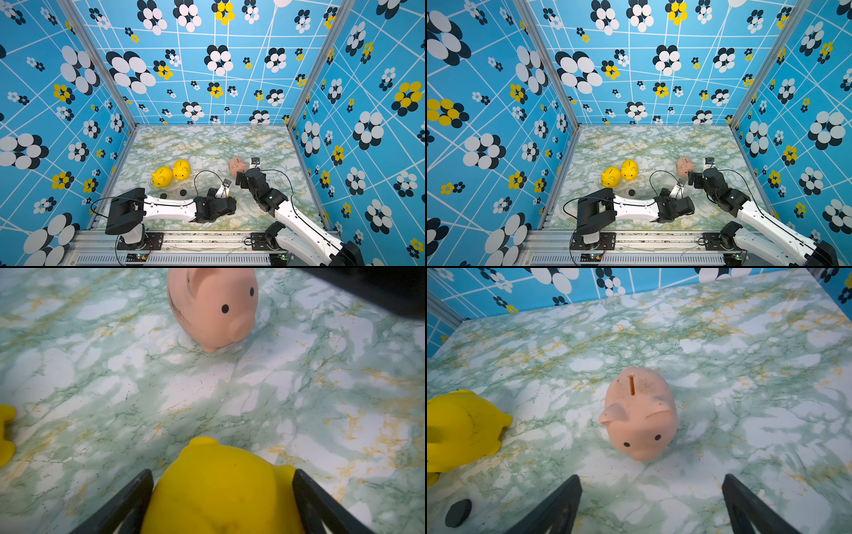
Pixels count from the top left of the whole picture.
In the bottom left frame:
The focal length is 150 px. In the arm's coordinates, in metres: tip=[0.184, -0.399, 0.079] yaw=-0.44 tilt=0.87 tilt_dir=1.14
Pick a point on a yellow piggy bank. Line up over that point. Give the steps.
Yellow piggy bank: at (221, 493)
Spot straight below the gripper: (219, 477)
Offset right in the picture ≈ 0.001 m
Offset up in the picture ≈ -0.004 m
Picture right, in the arm's axes = (cos(yaw), sin(yaw)) = (cos(-0.44), sin(-0.44)) = (0.905, -0.426)
Picture up, in the arm's axes = (-sin(yaw), cos(yaw)) = (0.426, 0.905)
Move = offset right × picture right + offset up × picture up = 0.001 × (0.905, -0.426) + (-0.004) × (0.426, 0.905) = (-0.001, -0.004) m
Target = tip + move = (0.184, -0.399) + (-0.001, -0.004) = (0.183, -0.403) m
Distance to move = √((-0.001)² + (-0.004)²) = 0.004 m
Lined up already (within 0.02 m)? 0.004 < 0.02, so yes
